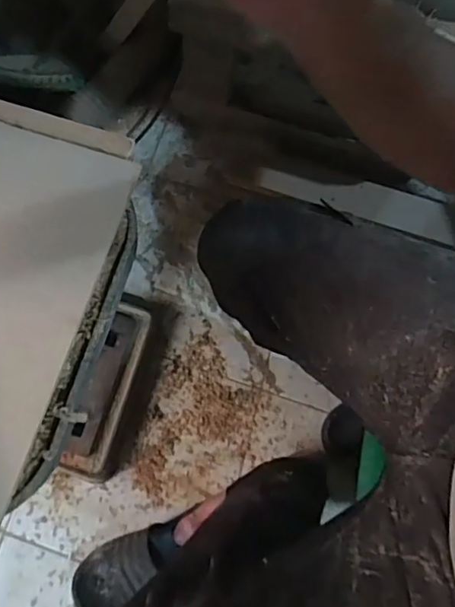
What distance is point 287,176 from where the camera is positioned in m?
0.840

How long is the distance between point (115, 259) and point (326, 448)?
563 mm

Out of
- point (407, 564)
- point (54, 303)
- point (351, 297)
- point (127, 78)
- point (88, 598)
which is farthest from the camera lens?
point (127, 78)

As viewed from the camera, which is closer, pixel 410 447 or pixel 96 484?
pixel 410 447

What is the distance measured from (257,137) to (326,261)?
0.474 m

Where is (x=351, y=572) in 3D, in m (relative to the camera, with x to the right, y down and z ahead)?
(0.093, 0.202, 0.467)

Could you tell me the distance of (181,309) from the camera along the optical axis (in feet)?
2.956

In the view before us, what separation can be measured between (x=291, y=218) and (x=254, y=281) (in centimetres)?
8.2

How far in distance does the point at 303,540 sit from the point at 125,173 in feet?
1.192

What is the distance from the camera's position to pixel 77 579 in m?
0.779

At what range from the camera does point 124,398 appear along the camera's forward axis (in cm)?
82.1

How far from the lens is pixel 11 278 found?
0.354 meters

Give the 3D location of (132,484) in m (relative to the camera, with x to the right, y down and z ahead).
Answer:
(-0.146, 0.259, 0.836)

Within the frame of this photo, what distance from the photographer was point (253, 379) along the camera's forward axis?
2.921ft

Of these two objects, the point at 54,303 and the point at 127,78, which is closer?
the point at 54,303

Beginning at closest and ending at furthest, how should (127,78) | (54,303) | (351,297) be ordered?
(54,303)
(351,297)
(127,78)

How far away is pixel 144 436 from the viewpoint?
2.801 feet

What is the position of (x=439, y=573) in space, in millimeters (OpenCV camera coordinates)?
(154, 193, 452)

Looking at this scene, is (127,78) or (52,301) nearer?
(52,301)

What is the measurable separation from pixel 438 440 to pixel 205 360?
0.464m

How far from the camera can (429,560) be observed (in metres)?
0.458

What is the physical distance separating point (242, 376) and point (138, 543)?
27.5cm

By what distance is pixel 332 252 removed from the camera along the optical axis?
535mm
